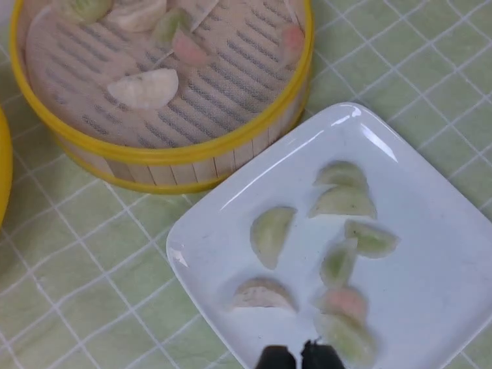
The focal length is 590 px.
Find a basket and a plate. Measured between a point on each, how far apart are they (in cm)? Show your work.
Basket: pixel (152, 155), depth ≈ 45.6 cm
Plate: pixel (438, 285), depth ≈ 49.7 cm
Difference in the image plane ≈ 25.5 cm
Depth difference = 49.7 - 45.6 = 4.1 cm
Straight-line distance = √(difference in the image plane² + depth difference²) = √(25.5² + 4.1²) = 25.8 cm
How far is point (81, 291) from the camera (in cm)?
48.9
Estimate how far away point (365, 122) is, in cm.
53.0
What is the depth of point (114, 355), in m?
0.47
